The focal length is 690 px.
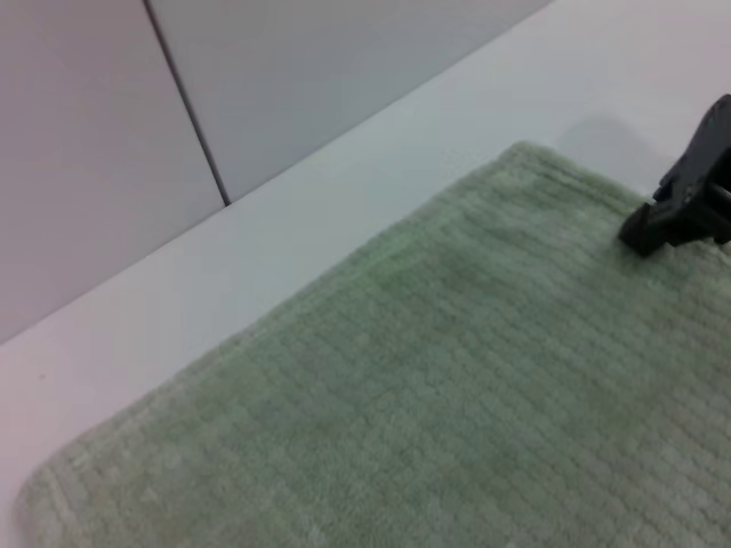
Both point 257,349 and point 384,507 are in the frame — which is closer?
point 384,507

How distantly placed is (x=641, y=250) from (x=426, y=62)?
0.732 feet

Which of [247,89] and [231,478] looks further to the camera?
[247,89]

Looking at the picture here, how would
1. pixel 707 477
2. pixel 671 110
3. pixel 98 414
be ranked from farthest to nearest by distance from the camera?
pixel 671 110, pixel 98 414, pixel 707 477

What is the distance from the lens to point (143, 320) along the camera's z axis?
40.3 cm

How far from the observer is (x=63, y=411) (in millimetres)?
368

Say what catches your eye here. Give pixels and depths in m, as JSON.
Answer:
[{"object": "towel", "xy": [457, 388], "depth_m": 0.334}]

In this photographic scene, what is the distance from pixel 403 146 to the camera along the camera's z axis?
471 mm

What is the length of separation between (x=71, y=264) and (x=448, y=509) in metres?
0.259

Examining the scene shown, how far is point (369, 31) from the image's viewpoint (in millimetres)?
458

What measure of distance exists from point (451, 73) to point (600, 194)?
172 millimetres

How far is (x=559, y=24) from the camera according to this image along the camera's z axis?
54.0 cm

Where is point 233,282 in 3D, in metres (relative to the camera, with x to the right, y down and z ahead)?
(-0.073, 0.003, 0.411)

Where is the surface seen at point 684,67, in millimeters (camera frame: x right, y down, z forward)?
(221, -141, 475)

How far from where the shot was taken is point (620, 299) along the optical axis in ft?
1.159

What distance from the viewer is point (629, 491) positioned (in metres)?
0.290

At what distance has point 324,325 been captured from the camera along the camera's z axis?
0.373 m

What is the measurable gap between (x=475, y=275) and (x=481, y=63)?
0.216 meters
